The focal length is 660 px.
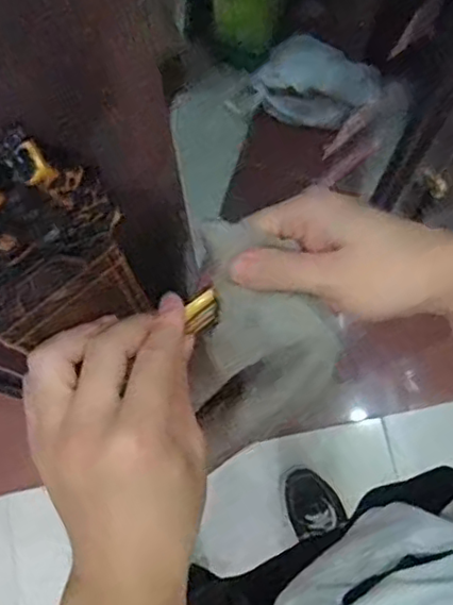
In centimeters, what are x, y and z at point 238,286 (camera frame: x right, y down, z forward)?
(0.7, -0.9, 35.5)

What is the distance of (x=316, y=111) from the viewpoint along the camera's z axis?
1478 mm

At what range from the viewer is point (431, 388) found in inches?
53.56

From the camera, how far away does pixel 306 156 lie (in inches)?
61.05

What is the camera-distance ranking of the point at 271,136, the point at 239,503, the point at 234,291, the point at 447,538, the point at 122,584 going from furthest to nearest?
the point at 271,136 → the point at 239,503 → the point at 447,538 → the point at 234,291 → the point at 122,584

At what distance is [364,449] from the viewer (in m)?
1.369

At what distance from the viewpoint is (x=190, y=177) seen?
157.6 centimetres

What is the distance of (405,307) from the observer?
1.144 ft

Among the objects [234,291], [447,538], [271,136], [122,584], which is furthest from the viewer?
[271,136]

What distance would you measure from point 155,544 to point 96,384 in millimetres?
79

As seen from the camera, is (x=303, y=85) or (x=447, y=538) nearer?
(x=447, y=538)

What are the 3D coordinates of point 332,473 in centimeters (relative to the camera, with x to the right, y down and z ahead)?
(21.6, 34.8, 134.9)

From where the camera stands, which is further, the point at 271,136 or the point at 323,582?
the point at 271,136

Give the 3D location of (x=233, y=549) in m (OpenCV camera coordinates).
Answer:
(0.014, 0.491, 1.327)

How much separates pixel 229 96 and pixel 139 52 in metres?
0.220

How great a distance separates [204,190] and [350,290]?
1271mm

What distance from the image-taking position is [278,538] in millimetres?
1326

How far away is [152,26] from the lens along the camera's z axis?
1.416 meters

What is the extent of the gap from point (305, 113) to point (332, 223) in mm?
1223

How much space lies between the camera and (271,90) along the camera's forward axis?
1475 millimetres

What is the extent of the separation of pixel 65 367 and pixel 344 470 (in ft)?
3.702

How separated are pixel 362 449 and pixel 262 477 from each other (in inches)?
8.49

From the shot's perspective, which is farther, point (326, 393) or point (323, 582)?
point (326, 393)
